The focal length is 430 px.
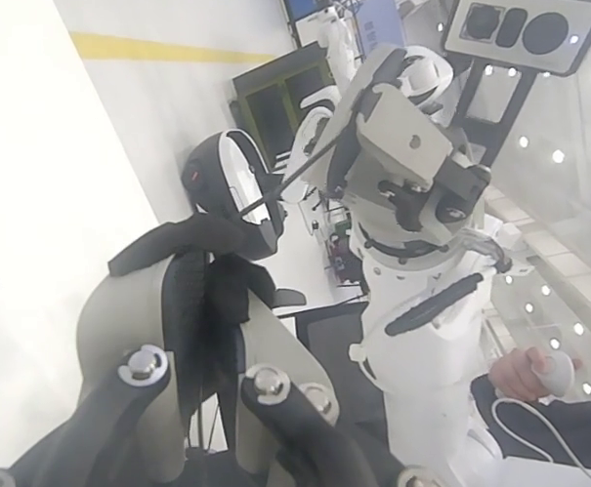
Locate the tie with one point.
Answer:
(291, 180)

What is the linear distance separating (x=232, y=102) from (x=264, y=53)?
1559 mm

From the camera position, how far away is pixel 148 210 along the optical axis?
2.004 feet

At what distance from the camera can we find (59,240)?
421 mm

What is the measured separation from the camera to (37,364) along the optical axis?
0.352 metres

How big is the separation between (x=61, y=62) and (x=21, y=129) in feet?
0.457

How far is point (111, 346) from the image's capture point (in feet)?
0.343

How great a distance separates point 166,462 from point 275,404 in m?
0.030

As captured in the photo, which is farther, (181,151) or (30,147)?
(181,151)

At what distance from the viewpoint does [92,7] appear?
1820 millimetres

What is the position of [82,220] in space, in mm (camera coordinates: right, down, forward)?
(-248, -27, 467)

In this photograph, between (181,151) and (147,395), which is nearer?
(147,395)

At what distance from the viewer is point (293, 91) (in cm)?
303.0

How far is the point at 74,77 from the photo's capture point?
52.3cm

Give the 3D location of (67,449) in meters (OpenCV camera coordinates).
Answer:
(-0.040, 0.036, 0.068)

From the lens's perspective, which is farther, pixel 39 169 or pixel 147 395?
pixel 39 169

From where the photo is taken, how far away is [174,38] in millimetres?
2593

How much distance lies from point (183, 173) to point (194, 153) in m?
0.118
